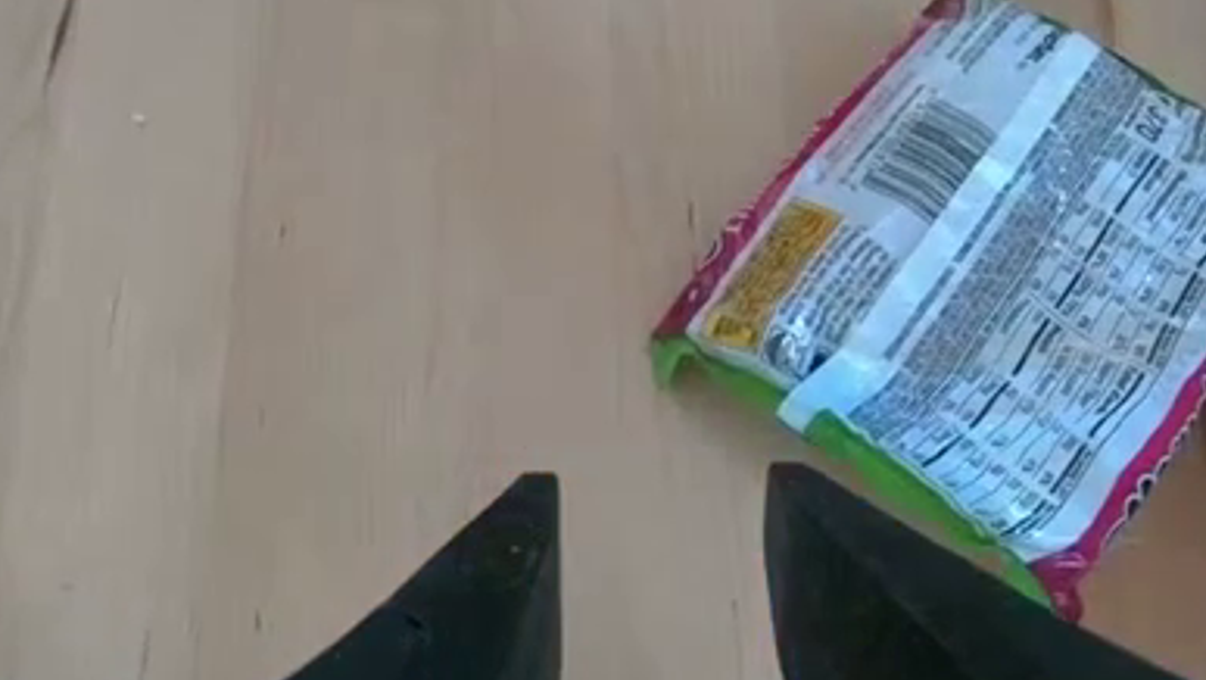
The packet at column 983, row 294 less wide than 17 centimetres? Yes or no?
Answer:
yes
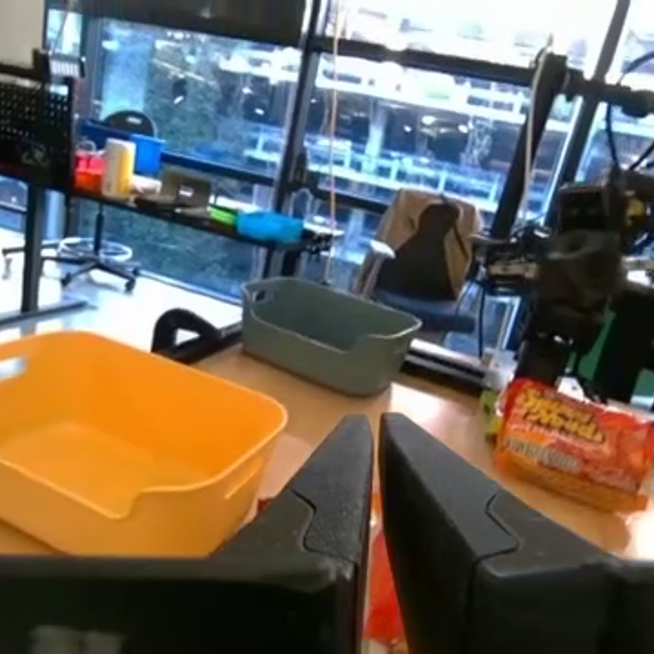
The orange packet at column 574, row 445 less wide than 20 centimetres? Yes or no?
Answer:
yes
